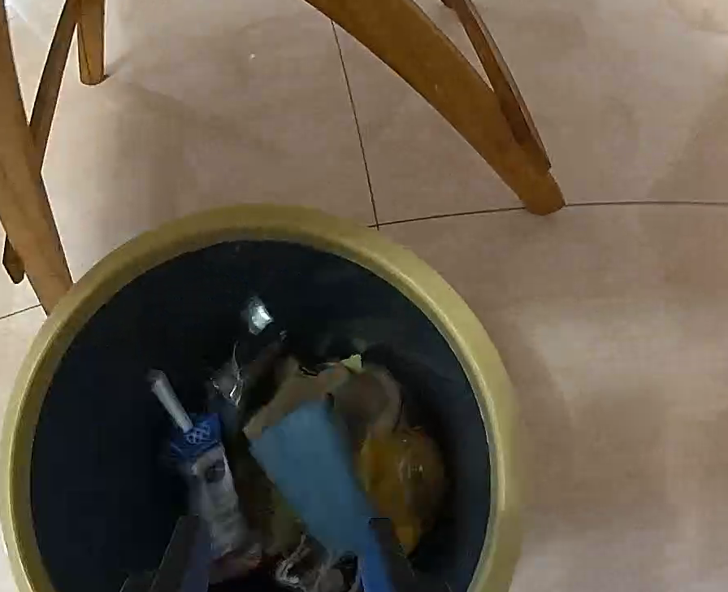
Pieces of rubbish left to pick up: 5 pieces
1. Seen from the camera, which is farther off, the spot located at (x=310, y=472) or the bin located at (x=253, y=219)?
the spot located at (x=310, y=472)
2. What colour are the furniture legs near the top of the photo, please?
Brown
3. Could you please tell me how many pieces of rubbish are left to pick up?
5 pieces
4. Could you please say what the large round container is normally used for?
Holding rubbish
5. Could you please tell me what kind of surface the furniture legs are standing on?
A light beige tiled floor
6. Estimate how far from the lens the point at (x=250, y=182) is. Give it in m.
0.525 m
